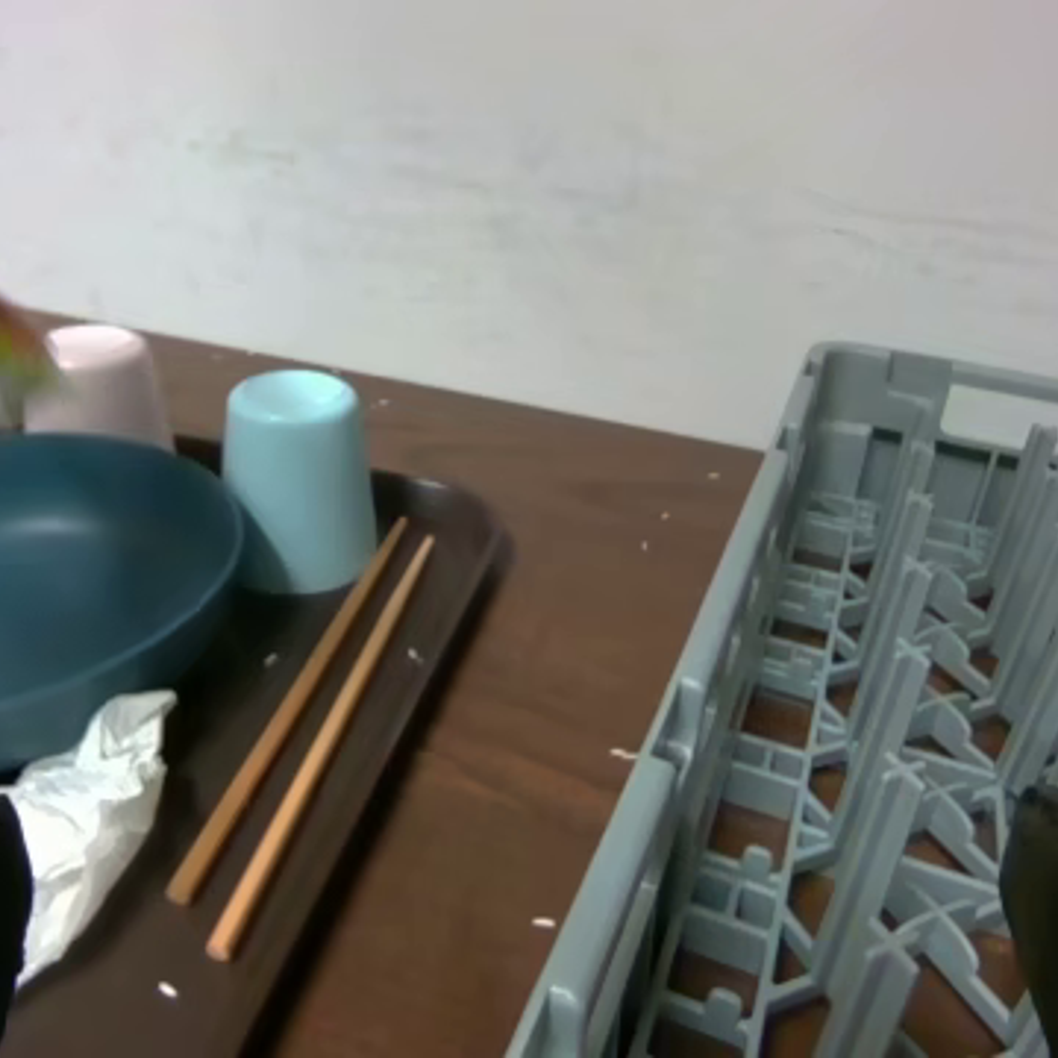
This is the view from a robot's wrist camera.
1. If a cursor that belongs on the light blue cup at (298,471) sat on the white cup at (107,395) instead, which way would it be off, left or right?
left
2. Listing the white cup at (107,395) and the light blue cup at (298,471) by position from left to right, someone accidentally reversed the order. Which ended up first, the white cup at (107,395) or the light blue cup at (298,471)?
the light blue cup
